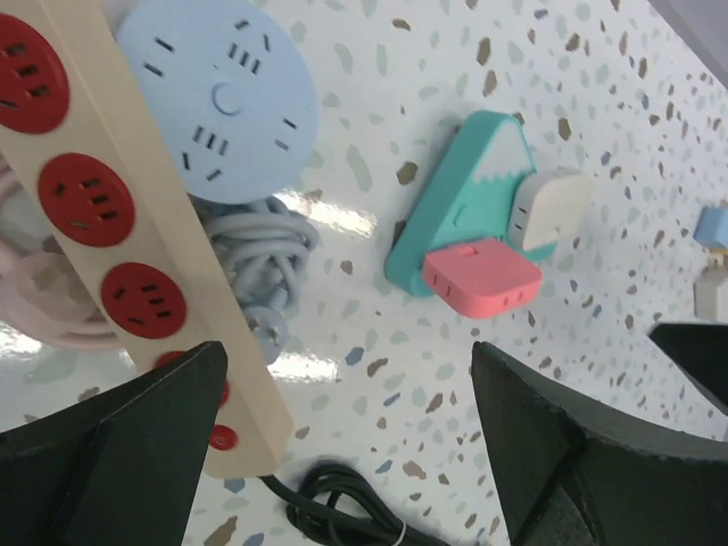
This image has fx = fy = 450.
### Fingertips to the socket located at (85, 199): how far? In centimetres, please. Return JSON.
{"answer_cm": 11.0}

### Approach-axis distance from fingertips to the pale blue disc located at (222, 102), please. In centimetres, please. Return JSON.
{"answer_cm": 12.0}

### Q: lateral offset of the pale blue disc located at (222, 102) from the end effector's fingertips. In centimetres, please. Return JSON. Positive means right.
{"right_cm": -6.2}

